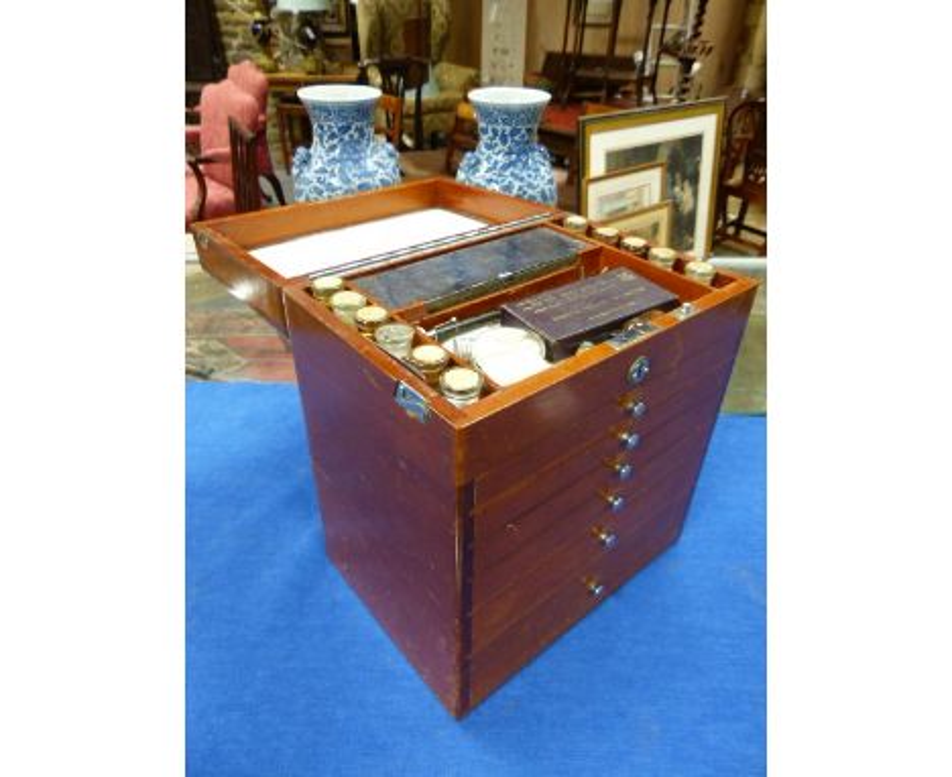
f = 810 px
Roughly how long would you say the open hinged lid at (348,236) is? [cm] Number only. 36.4
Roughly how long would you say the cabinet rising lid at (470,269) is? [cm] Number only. 20.5
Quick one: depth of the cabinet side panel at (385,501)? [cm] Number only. 66.2
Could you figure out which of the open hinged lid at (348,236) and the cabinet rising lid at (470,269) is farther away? open hinged lid
